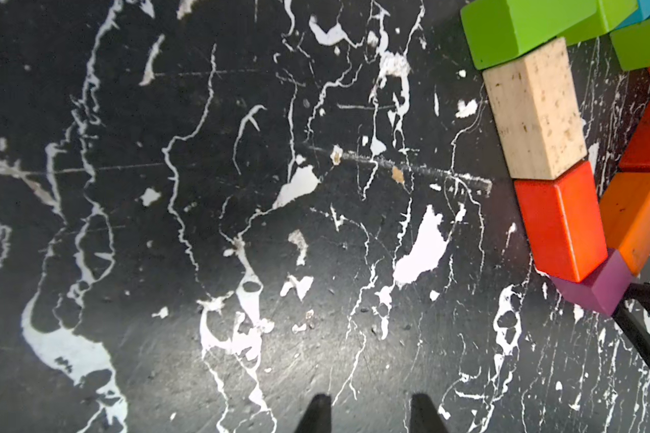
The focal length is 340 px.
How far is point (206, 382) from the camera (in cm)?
14.3
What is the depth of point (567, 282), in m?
0.22
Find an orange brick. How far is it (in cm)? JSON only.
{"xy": [636, 199], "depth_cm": 21.9}
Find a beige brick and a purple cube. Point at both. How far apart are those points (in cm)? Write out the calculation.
Beige brick: at (531, 84), depth ≈ 16.1 cm
Purple cube: at (599, 293), depth ≈ 20.4 cm
Offset across the image ≈ 11.7 cm
Depth offset = 20.4 − 16.1 = 4.3 cm
Distance = √(offset across the image² + depth offset²) = √(11.7² + 4.3²) = 12.5 cm
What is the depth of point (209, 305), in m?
0.14
